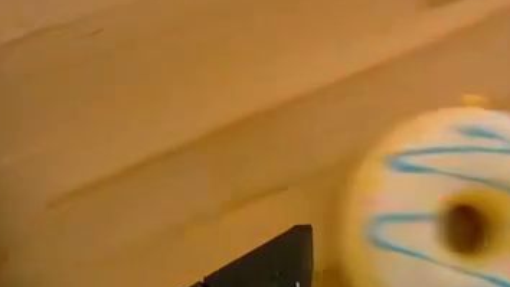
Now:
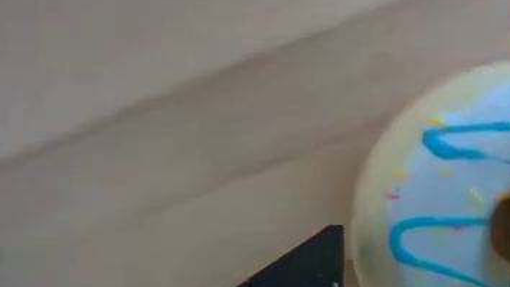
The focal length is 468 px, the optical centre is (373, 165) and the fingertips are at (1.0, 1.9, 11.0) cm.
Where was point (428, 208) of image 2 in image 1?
[393, 208]
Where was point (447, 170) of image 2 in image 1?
[406, 181]
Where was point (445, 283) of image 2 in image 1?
[409, 261]
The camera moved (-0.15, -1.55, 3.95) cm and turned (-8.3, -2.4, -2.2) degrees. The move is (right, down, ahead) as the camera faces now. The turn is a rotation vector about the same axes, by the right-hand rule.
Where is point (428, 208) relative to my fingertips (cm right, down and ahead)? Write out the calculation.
Same point in image 1: (393, 208)
Lens distortion: small
Without the rotation = (393, 208) rotated by (8.3, 2.4, 2.2) degrees = (412, 141)
Disparity in y = 141 − 208 = -67 px
Pixels from centre = 141 − 165 = -24 px
Depth = (focal length × move down − pixels from centre × move ahead) / disparity = (468 × (-1.55) − (-24) × 3.95) / (-67) = (-725.4 − (-94.8)) / (-67) = -630.6 / (-67) = 9.4 cm
Right of the camera = (x − centre x) × depth / focal length = (428 − 373) × 9.4 / 468 = 1.1 cm
Down from the camera = (y − centre y) × depth / focal length = (208 − 165) × 9.4 / 468 = 0.9 cm
From the fingertips = (right, down, depth) − fingertips = (1.1, 0.9, 9.4) − (1.0, 1.9, 11.0) = (0.1, -1.0, -1.6) cm
Between the fingers? maybe
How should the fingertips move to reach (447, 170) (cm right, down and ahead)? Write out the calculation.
Same point in image 1: (406, 181)
Lens distortion: small
Without the rotation = (406, 181) rotated by (8.3, 2.4, 2.2) degrees = (427, 115)
Disparity in y = 115 − 170 = -55 px
Pixels from centre = 115 − 165 = -50 px
Depth = (focal length × move down − pixels from centre × move ahead) / disparity = (468 × (-1.55) − (-50) × 3.95) / (-55) = (-725.4 − (-197.5)) / (-55) = -527.9 / (-55) = 9.6 cm
Right of the camera = (x − centre x) × depth / focal length = (447 − 373) × 9.6 / 468 = 1.5 cm
Down from the camera = (y − centre y) × depth / focal length = (170 − 165) × 9.6 / 468 = 0.1 cm
From the fingertips = (right, down, depth) − fingertips = (1.5, 0.1, 9.6) − (1.0, 1.9, 11.0) = (0.5, -1.8, -1.4) cm
Between the fingers? no
